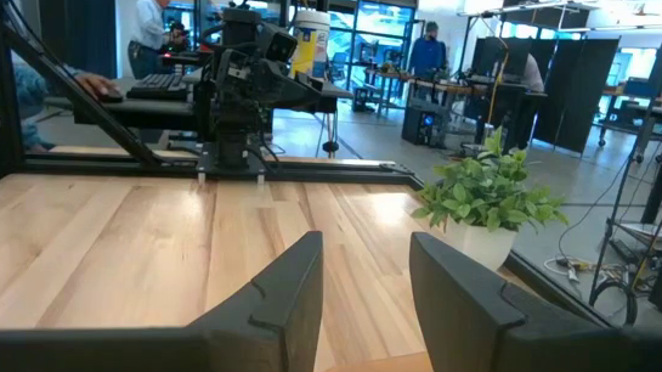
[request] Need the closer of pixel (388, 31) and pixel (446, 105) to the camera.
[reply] Should be pixel (446, 105).
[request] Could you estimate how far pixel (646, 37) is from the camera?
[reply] The camera is 159.7 inches from pixel (646, 37).
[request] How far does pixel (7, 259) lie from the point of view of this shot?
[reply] Looks like 16.9 inches.
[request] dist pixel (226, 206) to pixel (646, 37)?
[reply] Approximately 203.0 inches.
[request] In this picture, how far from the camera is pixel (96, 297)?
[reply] I'd say 15.2 inches.
